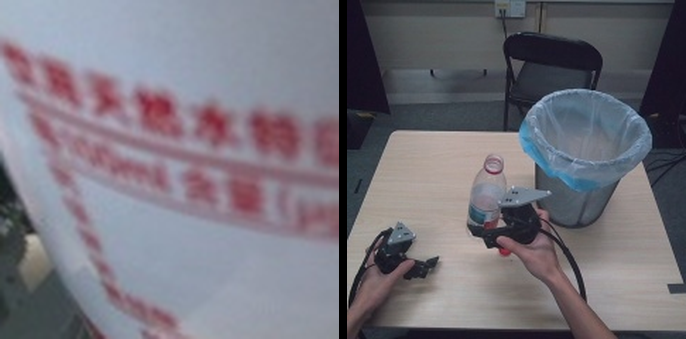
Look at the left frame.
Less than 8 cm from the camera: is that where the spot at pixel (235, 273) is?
yes
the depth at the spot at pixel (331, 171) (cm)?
approx. 3.8 cm
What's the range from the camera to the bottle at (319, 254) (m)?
approx. 0.042 m
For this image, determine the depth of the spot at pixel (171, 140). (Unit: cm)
approx. 4.1 cm
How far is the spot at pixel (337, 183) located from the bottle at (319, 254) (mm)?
approx. 6 mm
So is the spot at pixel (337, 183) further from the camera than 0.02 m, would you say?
yes
